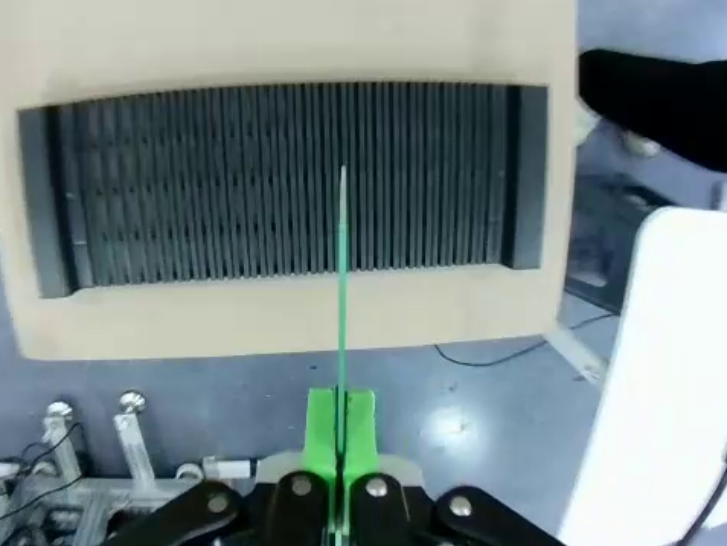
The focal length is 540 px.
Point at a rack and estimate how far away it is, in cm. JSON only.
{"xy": [148, 185], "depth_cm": 47.2}
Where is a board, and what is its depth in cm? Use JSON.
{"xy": [369, 183], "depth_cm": 49.2}
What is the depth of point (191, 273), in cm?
50.6
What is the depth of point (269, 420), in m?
1.632
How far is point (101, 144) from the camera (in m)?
0.454
